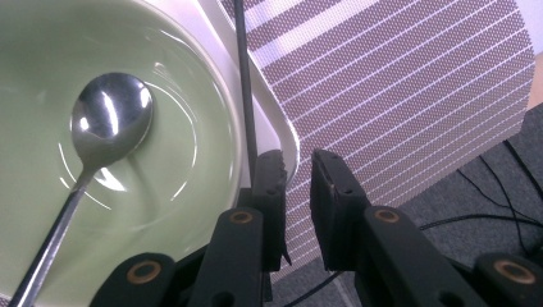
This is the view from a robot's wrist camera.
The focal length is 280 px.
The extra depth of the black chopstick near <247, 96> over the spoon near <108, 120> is two centimetres.
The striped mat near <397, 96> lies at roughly eighteen centimetres from the camera.
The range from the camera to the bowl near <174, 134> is sixteen centimetres.
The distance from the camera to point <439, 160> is twenty-one centimetres.
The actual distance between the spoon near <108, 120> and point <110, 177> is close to four centimetres.
